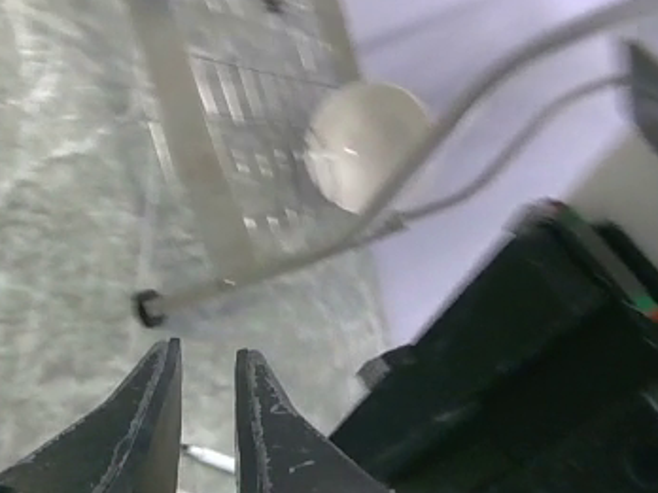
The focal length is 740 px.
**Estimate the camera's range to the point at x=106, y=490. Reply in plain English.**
Depth: 0.074 m.

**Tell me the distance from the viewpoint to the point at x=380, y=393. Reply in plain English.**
That's 0.164 m.

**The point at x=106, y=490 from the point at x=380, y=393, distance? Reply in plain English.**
It comes to 0.096 m.

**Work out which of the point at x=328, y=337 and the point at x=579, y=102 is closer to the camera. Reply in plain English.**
The nearer one is the point at x=328, y=337.

